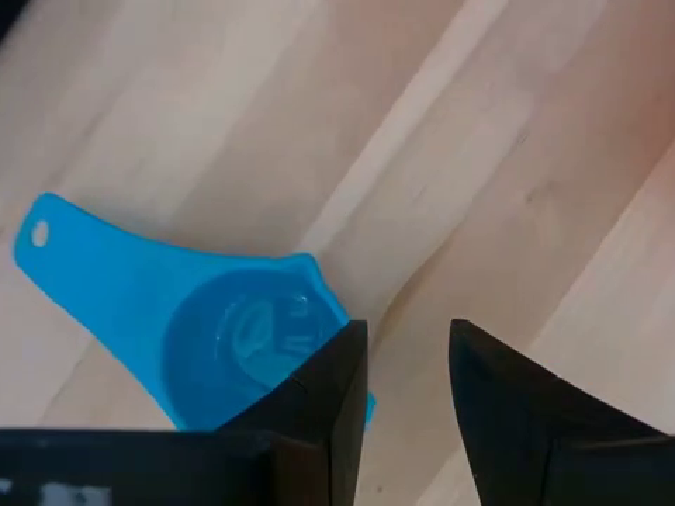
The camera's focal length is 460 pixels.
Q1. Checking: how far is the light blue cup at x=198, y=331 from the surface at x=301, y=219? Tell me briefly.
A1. Roughly 55 mm.

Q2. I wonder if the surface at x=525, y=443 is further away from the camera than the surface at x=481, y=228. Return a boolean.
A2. False

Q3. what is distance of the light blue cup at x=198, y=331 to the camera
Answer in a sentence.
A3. The light blue cup at x=198, y=331 sits about 168 mm away.

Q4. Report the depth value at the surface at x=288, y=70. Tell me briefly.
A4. 176 mm from the camera.

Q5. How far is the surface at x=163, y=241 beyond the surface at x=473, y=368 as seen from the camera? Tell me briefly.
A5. Approximately 96 mm.

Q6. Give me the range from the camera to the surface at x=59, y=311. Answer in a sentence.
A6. The camera is 184 mm from the surface at x=59, y=311.

